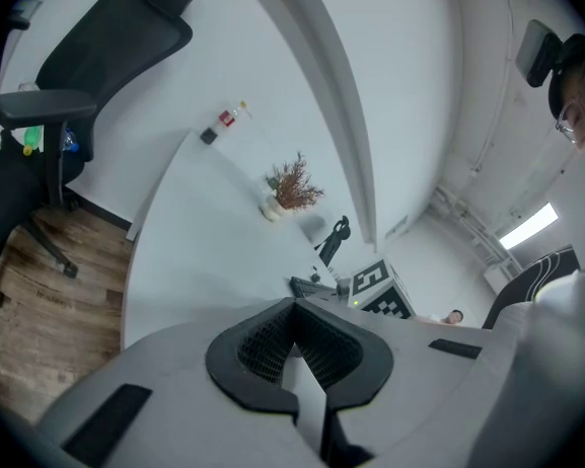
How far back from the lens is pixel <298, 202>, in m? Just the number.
0.618

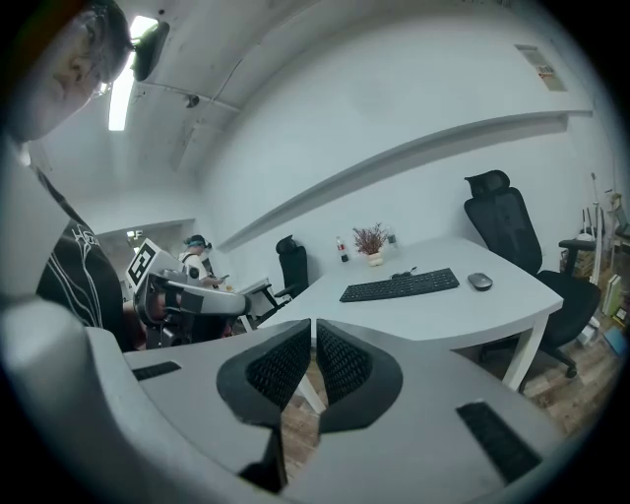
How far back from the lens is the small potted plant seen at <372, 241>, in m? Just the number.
0.884

